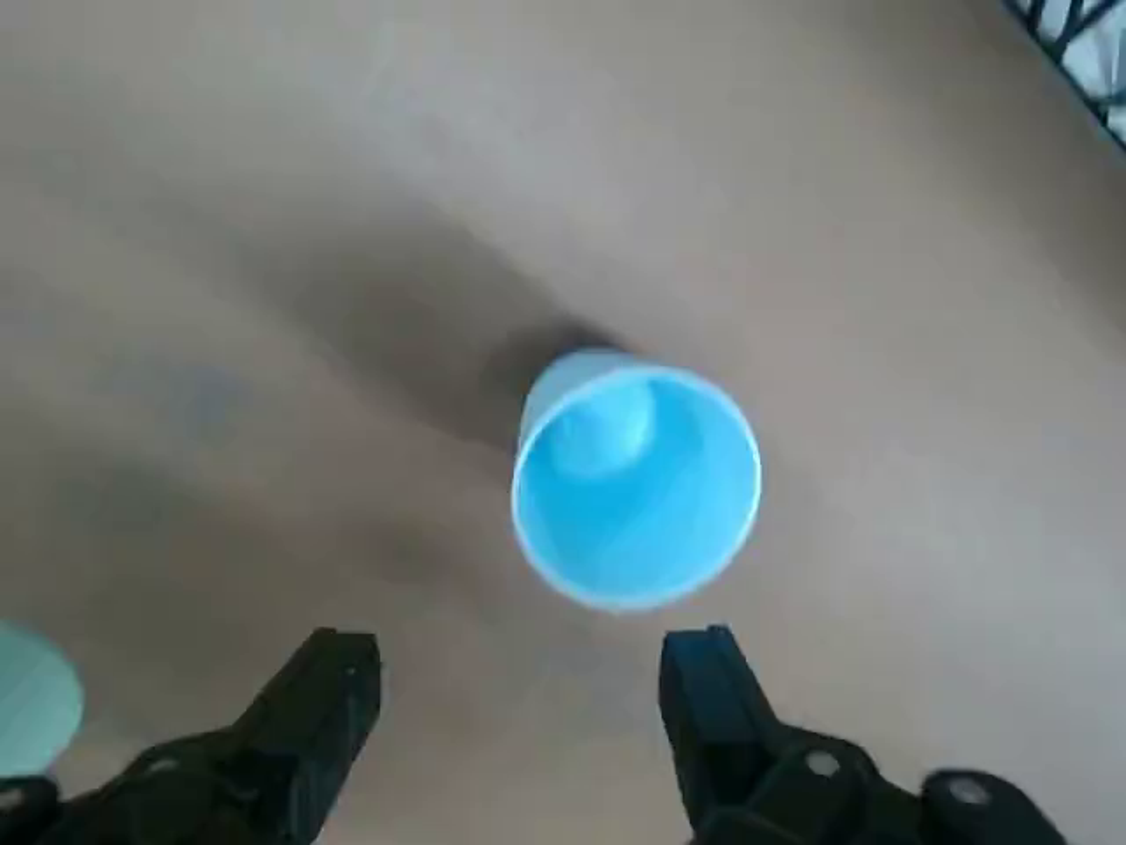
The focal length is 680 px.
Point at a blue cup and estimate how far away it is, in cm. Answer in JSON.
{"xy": [639, 479], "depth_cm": 27.0}
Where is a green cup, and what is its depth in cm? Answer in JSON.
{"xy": [27, 705], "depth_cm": 26.9}
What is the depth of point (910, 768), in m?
0.367
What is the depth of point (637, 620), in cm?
31.3
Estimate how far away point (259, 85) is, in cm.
22.8
